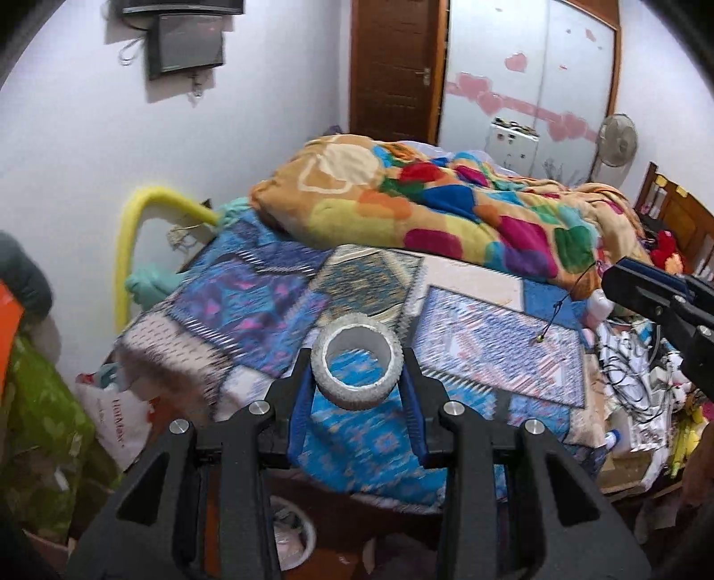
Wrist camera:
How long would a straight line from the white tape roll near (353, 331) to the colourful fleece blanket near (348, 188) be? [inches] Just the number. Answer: 24.8
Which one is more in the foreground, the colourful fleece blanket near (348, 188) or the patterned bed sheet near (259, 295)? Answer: patterned bed sheet
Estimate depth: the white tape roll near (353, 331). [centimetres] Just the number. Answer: 11.2
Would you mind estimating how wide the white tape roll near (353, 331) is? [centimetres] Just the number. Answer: 3.6
